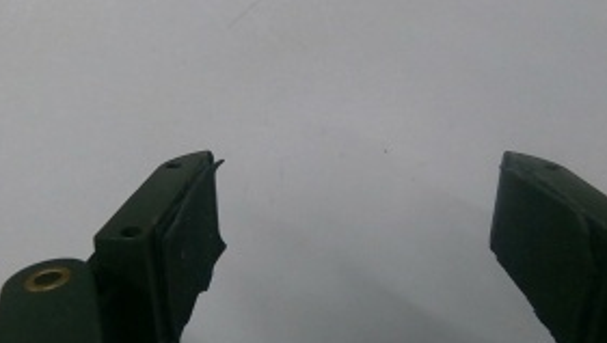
The scene depth at the spot at (303, 247) is 13.9 cm.
The estimated depth of the spot at (363, 186) from the camera is 15.0 cm.
The distance between the lens and the spot at (85, 57) is 21.8 cm.
Along the camera's viewing axis, the spot at (273, 268) is 13.6 cm out.
The depth of the spot at (461, 59) is 18.3 cm.
Measured from the camera, the closer of the spot at (55, 225) and the spot at (547, 236) is the spot at (547, 236).
Straight-line distance, the spot at (547, 236) to the spot at (273, 268): 7.7 cm.
The direct distance between the spot at (85, 57) and the spot at (303, 247) works out to 14.8 cm.
